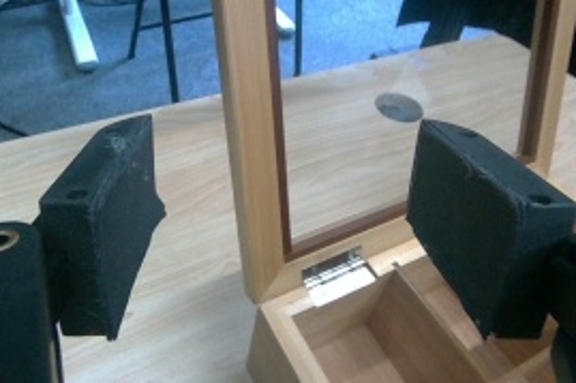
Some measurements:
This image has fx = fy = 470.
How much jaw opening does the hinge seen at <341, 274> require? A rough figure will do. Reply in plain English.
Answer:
To fit around the hinge seen at <341, 274>, the fingers should spread 0.02 m.
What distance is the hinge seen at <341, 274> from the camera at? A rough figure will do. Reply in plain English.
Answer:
The camera sees the hinge seen at <341, 274> at a depth of 0.25 m.
